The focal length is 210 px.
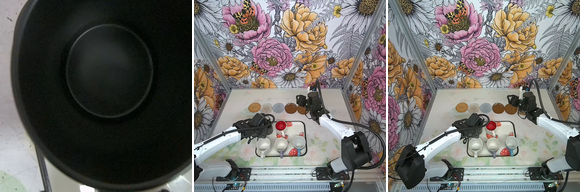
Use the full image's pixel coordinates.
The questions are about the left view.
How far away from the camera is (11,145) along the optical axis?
180 mm

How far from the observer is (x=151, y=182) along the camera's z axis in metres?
0.077

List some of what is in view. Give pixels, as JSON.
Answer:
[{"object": "black cup", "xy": [120, 67]}]

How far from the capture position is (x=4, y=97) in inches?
6.93

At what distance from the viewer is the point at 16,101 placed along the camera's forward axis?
7.5 centimetres

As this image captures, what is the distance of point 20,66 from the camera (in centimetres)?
7.5
